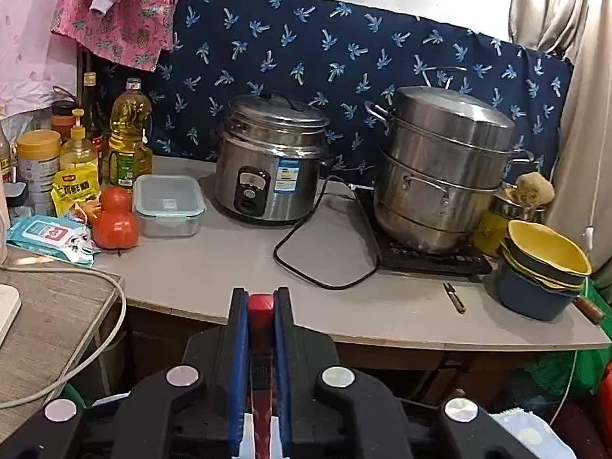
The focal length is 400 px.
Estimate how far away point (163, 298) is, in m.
0.631
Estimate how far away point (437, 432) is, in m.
0.061
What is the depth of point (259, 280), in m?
0.718
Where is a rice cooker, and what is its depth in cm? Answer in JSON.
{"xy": [272, 138], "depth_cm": 81.9}
